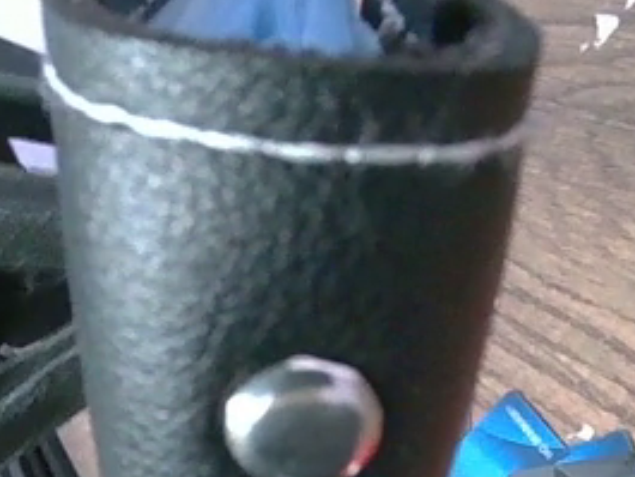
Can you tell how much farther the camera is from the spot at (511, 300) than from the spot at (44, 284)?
About 19.1cm
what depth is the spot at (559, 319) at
About 34.1cm
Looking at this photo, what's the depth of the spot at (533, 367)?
About 34.0cm
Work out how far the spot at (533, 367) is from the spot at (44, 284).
About 21.6cm
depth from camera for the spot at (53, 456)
About 56.3cm
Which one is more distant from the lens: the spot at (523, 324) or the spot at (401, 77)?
The spot at (523, 324)
